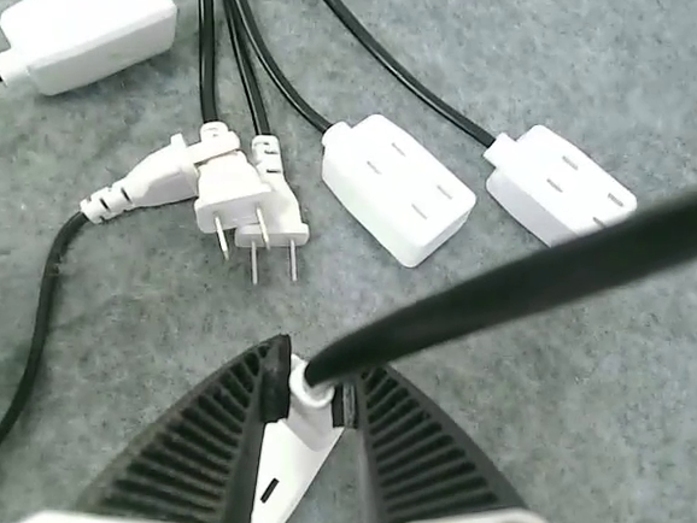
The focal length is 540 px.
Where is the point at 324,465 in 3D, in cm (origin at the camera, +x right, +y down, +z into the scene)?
(-0.7, 6.5, 17.2)

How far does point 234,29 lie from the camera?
208mm

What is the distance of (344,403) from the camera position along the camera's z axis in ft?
0.373

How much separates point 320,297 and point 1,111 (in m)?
0.121

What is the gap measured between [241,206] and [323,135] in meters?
0.047

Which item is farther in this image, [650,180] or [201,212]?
[650,180]

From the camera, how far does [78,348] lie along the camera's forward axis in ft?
0.545

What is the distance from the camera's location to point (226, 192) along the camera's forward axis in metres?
0.165

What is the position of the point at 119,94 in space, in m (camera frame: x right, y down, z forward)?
(-0.079, -0.058, 0.191)

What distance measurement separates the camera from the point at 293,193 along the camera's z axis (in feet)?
0.604

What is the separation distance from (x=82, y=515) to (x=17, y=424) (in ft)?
0.338

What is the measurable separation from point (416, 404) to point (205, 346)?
3.57 inches

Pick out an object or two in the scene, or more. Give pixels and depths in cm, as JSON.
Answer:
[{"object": "white two-prong plug", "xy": [304, 404], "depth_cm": 11.7}]

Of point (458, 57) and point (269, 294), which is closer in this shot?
point (269, 294)

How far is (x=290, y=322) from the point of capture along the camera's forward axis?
18.2cm

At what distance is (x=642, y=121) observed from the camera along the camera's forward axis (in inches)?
9.50

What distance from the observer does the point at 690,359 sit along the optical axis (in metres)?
0.212

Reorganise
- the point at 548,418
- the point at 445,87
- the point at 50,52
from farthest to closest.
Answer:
the point at 445,87 > the point at 548,418 > the point at 50,52
